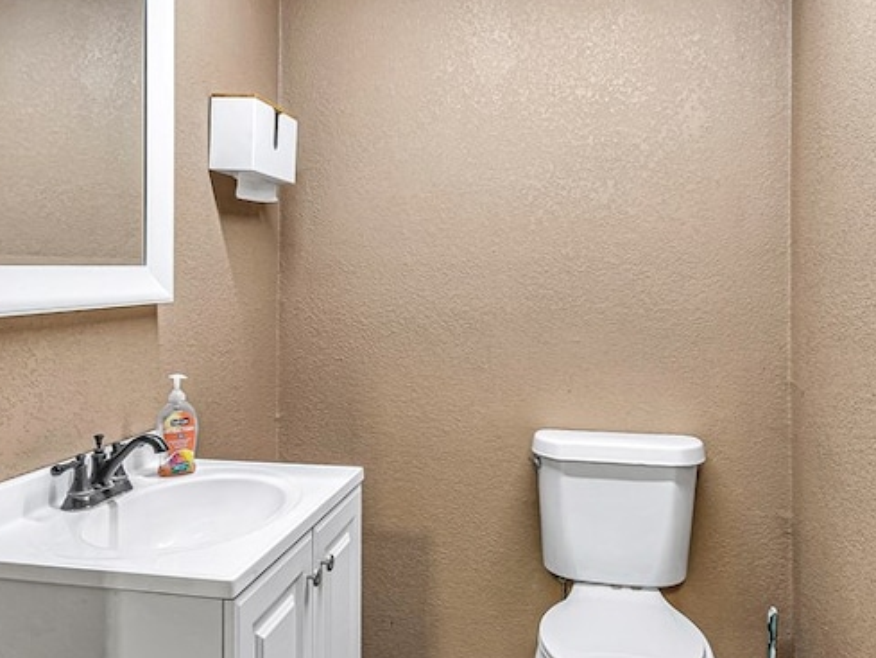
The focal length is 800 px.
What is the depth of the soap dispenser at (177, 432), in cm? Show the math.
Edge pixels: (177, 374), (177, 476)
True size ≈ 22.3 cm
Size in pixels = 476 − 374 = 102 px
Depth = focal length × true size / size in pixels = 800 × 22.3 / 102 = 174.9 cm
